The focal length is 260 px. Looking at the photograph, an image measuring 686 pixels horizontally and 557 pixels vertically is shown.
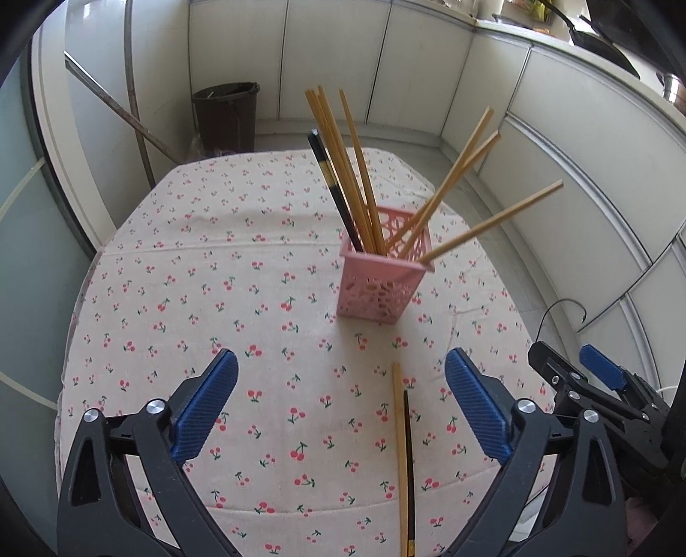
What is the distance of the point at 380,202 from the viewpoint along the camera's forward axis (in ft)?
1.32

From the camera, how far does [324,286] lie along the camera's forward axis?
306mm

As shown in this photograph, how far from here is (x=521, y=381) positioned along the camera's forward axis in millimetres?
258

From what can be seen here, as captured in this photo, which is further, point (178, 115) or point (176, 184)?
point (178, 115)

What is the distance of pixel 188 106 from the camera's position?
785mm

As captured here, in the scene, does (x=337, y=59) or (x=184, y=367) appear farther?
(x=337, y=59)

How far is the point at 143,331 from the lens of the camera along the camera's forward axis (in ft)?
0.76

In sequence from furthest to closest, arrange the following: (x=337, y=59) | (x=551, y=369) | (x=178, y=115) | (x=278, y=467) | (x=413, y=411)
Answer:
(x=337, y=59)
(x=178, y=115)
(x=413, y=411)
(x=278, y=467)
(x=551, y=369)

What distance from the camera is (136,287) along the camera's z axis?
0.861ft

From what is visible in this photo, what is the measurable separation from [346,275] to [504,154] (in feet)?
3.04

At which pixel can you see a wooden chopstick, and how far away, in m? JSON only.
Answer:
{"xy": [400, 450], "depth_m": 0.203}

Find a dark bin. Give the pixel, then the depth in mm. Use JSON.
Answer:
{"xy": [225, 114], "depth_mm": 698}

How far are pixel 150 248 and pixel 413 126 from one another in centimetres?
126.0

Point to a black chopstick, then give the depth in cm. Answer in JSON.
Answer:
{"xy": [410, 471], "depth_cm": 19.1}

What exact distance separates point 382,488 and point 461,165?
306 mm

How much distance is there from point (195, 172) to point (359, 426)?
0.49 metres

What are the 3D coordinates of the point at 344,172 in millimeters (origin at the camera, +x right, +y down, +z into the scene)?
(2, -91, 212)

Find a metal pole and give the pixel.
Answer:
[122, 114]

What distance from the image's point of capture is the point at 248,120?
0.79 m

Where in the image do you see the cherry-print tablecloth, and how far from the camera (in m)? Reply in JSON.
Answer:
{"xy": [215, 274], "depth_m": 0.293}

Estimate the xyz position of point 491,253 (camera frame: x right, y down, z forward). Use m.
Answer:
(0.505, -0.089, 0.795)

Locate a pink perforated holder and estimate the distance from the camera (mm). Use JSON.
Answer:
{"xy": [380, 281], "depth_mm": 230}

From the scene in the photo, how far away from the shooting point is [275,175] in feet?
1.37
